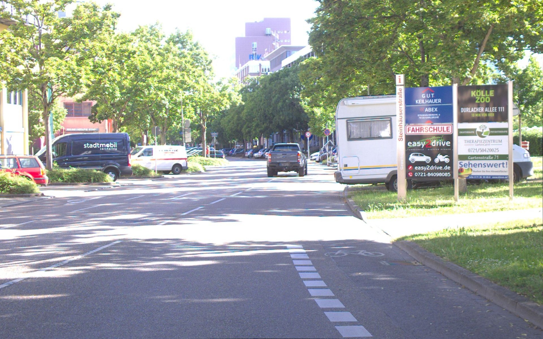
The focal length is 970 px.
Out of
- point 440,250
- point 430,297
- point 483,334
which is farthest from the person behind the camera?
point 440,250

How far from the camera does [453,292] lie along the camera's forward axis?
34.4 ft

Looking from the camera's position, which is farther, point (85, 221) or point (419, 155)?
point (419, 155)

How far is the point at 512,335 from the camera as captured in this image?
8143 mm

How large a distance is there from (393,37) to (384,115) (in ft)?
21.2

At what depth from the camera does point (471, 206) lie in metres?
22.6

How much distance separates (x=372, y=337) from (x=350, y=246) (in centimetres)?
744

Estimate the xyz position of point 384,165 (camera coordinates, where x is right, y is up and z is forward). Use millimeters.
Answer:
(3401, 12, 28647)

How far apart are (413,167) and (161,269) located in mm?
12687

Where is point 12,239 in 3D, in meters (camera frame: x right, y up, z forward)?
(-4.65, -1.33, 17.53)

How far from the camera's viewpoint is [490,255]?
12.4m

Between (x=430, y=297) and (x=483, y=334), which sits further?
(x=430, y=297)

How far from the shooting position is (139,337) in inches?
319

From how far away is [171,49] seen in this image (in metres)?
68.2

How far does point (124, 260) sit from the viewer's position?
44.3ft

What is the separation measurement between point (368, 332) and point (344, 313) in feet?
3.01

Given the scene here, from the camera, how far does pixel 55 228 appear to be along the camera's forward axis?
790 inches

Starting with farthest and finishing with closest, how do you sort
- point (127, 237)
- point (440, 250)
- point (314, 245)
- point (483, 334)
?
point (127, 237), point (314, 245), point (440, 250), point (483, 334)

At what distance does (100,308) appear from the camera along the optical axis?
9.35m

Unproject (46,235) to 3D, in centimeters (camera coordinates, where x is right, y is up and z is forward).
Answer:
(-416, -129, 1810)

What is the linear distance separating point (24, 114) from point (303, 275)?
50.8m

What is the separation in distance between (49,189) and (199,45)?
3664 cm

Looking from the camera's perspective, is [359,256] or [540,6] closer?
[359,256]
